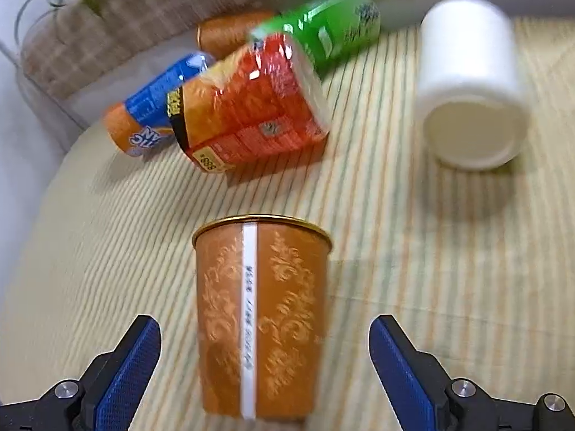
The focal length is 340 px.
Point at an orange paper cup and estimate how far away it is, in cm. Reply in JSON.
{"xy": [262, 316], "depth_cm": 13.1}
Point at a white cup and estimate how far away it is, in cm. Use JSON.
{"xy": [470, 82], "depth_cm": 13.2}
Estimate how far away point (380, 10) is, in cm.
27.9
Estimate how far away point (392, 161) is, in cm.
20.8
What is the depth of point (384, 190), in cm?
20.0
